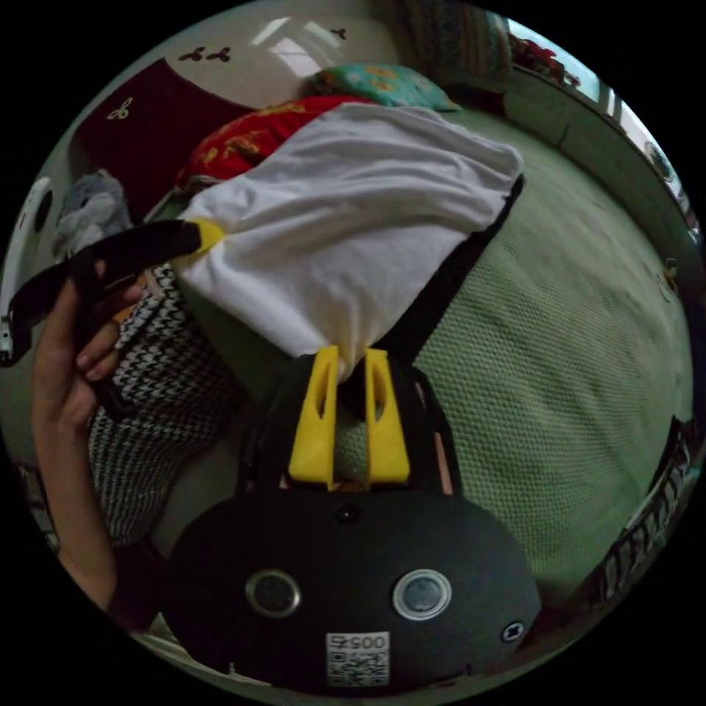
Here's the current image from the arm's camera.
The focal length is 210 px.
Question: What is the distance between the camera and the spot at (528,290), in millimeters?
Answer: 219 mm

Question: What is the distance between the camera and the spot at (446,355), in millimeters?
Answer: 226 mm

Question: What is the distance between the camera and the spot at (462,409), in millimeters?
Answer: 209 mm

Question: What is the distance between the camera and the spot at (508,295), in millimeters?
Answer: 222 mm

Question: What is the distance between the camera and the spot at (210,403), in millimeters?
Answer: 652 mm

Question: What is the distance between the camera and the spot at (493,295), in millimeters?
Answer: 226 mm

